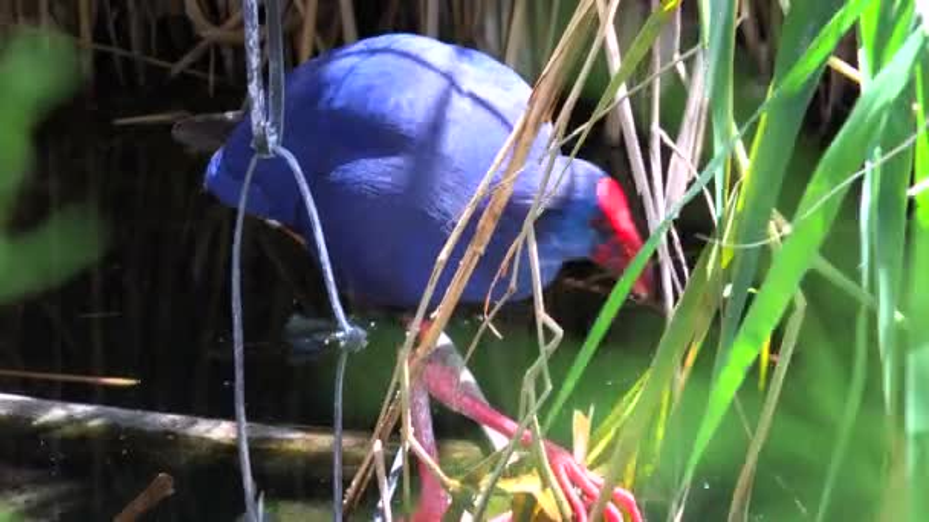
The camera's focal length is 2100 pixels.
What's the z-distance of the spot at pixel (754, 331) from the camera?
1.24 meters
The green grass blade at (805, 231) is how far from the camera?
1.22 meters
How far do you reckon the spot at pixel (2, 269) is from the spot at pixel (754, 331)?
0.48 meters
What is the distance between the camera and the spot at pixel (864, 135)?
1.21 meters
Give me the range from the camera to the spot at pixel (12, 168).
1.28 meters
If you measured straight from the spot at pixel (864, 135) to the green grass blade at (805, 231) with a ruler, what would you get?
0.06 meters
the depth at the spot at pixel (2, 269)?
1.35 meters
